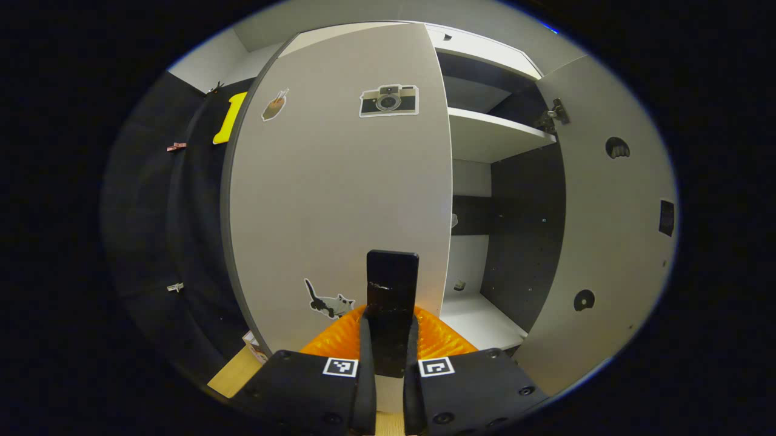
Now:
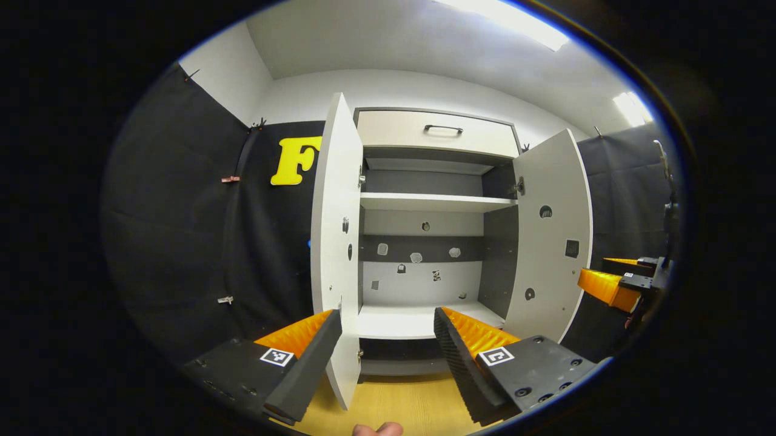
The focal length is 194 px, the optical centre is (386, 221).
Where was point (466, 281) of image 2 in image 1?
[465, 265]
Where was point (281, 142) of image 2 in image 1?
[231, 98]
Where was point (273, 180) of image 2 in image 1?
[215, 139]
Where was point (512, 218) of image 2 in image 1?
[547, 166]
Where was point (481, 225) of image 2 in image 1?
[488, 181]
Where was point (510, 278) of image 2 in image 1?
[545, 267]
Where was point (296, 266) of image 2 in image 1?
hidden
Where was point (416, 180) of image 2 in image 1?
hidden
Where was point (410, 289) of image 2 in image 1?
hidden
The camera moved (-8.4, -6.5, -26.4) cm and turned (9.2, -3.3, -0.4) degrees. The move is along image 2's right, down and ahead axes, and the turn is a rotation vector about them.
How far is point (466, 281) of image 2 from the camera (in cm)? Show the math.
In image 1: (465, 265)
Lens distortion: too large to triangulate
Depth ~ 74.7 cm
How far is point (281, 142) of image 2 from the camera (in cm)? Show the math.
In image 1: (231, 98)
Lens distortion: too large to triangulate
Depth ~ 87.3 cm
